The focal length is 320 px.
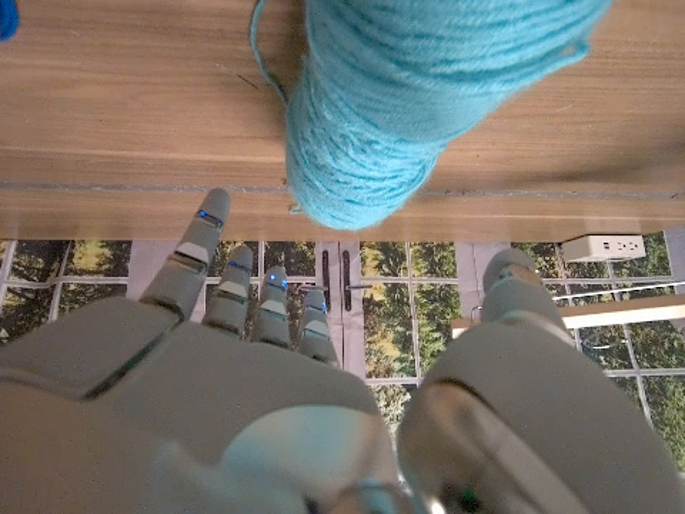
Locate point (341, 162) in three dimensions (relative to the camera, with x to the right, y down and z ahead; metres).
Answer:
(-0.001, -0.051, 0.187)

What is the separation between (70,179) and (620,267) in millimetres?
1142

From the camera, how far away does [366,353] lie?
0.673m

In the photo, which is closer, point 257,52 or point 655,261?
point 257,52

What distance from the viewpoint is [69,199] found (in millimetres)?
426

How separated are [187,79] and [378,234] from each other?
1.614 feet

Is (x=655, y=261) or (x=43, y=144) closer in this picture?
(x=43, y=144)

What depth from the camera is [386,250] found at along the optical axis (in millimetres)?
739

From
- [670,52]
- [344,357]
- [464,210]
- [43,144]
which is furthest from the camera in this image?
[344,357]

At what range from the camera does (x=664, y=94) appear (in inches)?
12.50

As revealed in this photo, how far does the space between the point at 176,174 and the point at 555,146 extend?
17.82 inches

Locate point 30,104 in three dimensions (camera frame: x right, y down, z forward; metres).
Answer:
(-0.269, -0.121, 0.254)

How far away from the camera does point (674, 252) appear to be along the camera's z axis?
33.76 inches

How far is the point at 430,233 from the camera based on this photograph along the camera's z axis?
70.2 cm

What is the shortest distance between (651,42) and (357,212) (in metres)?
0.245

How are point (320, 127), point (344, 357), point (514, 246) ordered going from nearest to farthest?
point (320, 127) → point (344, 357) → point (514, 246)

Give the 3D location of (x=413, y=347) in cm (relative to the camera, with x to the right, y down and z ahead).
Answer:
(15.0, 18.3, 69.8)

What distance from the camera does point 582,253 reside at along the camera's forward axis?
783 millimetres

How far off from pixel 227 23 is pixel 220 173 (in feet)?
0.680

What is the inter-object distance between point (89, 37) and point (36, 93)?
0.296 feet

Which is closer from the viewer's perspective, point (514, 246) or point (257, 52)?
point (257, 52)

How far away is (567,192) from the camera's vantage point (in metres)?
0.523

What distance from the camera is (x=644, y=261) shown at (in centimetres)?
85.5
